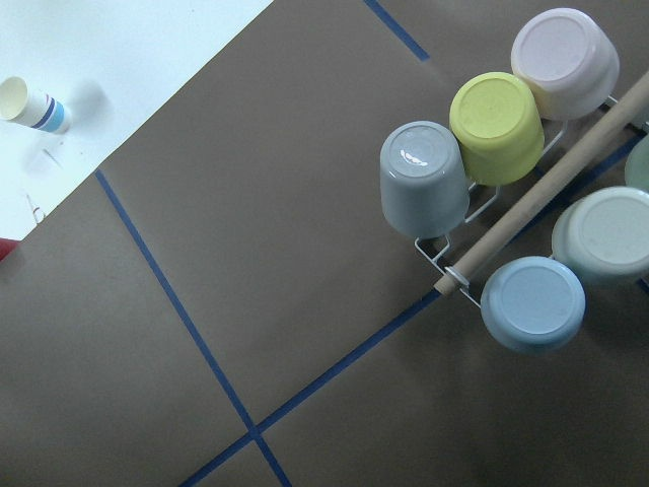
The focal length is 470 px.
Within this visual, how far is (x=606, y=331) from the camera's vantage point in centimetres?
43.1

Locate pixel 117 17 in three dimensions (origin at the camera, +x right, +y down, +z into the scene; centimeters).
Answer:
(-35.1, -38.7, 79.5)

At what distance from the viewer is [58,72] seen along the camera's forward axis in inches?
32.26

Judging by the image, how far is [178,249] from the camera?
0.583 m

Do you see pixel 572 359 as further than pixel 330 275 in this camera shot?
No

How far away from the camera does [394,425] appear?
0.479 meters

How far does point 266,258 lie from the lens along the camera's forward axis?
545 millimetres

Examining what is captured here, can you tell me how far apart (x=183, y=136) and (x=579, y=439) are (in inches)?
21.56

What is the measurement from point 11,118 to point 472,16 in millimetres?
671

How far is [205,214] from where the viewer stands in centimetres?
57.7

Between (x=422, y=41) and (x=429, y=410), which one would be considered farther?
(x=422, y=41)

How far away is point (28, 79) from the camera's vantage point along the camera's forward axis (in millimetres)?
838

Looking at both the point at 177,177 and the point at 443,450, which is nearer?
the point at 443,450

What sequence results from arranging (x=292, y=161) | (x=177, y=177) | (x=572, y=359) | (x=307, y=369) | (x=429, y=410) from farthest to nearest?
(x=177, y=177), (x=292, y=161), (x=307, y=369), (x=429, y=410), (x=572, y=359)

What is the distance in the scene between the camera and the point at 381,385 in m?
0.488

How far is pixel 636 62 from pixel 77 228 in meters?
0.677

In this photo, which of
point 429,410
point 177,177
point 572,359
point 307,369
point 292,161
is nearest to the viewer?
point 572,359

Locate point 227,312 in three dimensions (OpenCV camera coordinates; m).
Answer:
(-0.114, 0.078, 0.551)

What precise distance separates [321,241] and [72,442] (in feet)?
1.354

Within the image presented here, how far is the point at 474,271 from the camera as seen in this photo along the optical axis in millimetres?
307

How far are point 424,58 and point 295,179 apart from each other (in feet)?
0.638

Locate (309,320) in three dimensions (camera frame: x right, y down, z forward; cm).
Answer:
(-1.7, 8.1, 52.0)

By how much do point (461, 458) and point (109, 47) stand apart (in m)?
0.806
